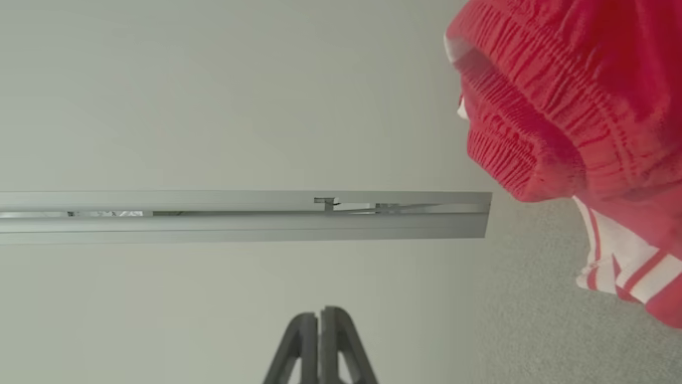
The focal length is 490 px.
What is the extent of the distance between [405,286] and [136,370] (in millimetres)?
463

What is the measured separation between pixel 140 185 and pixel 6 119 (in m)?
0.191

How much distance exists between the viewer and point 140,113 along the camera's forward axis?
668mm

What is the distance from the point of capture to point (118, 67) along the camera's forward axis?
65.1 cm

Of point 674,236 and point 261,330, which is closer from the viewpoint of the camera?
point 674,236

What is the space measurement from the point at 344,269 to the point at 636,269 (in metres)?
0.547

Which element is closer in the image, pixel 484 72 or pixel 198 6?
pixel 484 72

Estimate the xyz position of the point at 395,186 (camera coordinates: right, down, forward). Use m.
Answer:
(0.075, -0.007, 0.705)

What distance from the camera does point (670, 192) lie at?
19.1cm

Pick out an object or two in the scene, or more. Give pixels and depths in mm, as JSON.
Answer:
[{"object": "garment", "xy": [654, 62], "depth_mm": 180}]

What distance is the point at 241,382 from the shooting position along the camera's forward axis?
0.765m

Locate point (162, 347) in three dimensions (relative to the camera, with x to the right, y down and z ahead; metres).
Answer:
(-0.291, 0.249, 0.749)

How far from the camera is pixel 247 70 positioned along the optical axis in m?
0.660

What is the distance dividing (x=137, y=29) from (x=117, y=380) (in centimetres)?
53.9

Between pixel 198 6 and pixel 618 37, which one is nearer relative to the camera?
pixel 618 37

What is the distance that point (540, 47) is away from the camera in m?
0.198

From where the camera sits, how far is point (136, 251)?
0.714 m

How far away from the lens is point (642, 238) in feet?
0.669
